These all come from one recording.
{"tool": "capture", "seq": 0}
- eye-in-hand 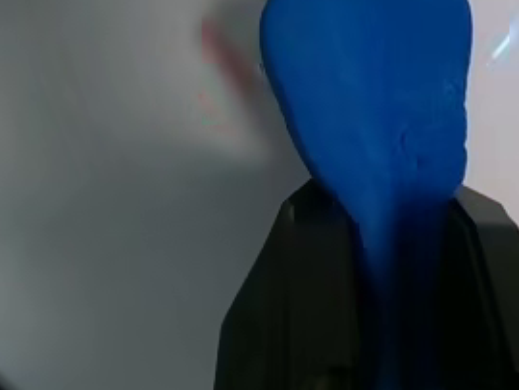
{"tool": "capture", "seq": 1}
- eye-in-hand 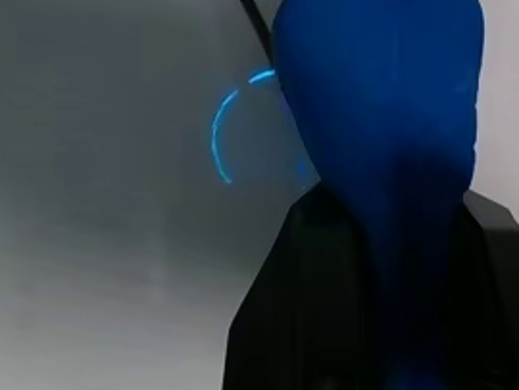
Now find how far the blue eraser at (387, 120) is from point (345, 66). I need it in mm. 11
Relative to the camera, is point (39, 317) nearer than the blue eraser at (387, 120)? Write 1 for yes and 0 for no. 0
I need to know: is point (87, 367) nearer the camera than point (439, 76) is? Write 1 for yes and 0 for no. 0
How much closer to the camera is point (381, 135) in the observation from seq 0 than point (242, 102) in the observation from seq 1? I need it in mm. 37
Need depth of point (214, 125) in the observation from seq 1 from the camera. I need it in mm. 153
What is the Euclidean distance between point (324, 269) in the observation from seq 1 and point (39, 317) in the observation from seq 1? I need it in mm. 77
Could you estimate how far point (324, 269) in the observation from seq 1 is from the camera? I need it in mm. 100
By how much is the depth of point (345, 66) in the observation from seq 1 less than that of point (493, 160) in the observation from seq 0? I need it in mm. 35
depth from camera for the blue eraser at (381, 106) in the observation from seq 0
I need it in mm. 116
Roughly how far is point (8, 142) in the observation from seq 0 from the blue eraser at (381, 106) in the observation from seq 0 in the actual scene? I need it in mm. 91
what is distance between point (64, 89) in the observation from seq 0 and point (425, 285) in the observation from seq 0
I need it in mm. 90
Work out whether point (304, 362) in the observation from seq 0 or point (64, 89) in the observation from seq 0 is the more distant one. point (64, 89) in the observation from seq 0
